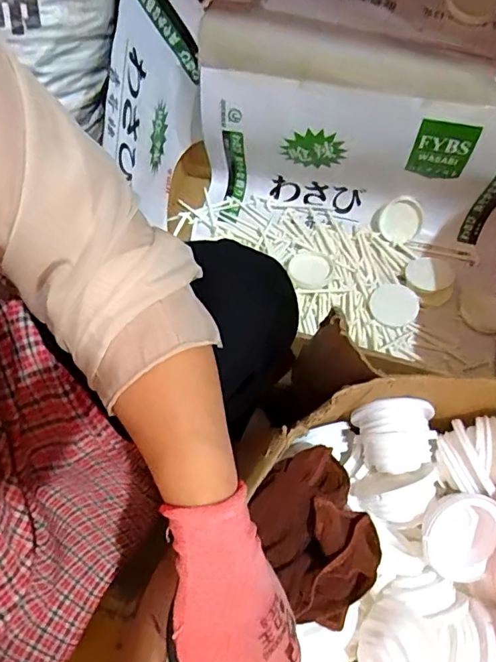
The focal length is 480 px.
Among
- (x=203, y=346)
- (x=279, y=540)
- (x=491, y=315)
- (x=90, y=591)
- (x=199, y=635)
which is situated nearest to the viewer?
(x=199, y=635)

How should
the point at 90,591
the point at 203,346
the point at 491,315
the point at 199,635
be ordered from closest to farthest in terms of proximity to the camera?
the point at 199,635, the point at 203,346, the point at 90,591, the point at 491,315

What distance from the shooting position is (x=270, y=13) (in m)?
0.695

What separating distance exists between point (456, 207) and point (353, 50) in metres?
0.334

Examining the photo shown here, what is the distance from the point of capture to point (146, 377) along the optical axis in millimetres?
285

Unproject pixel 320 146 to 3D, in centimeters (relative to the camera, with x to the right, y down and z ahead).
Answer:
(11.8, -30.0, 81.4)

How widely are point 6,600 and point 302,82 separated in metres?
0.744

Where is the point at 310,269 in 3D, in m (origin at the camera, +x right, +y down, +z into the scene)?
(0.112, -0.110, 0.881)

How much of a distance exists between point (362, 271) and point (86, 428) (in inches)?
25.05

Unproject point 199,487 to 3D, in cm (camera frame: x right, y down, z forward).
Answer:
(-2.7, 8.8, 26.5)

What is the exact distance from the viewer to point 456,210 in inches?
35.43

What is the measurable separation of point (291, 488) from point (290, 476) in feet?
0.037

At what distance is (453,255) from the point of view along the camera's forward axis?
0.938m

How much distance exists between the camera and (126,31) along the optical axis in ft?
2.061

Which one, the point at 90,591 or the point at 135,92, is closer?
the point at 90,591

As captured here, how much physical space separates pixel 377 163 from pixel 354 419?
543 millimetres

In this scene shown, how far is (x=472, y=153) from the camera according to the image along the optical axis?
2.608 feet

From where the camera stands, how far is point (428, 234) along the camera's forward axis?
0.940 m

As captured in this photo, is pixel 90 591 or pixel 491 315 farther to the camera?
pixel 491 315

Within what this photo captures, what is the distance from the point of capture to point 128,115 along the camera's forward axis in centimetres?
67.3

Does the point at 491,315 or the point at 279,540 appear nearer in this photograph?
the point at 279,540

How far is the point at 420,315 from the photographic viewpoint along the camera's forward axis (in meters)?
0.860

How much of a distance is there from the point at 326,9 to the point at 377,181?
28.4cm
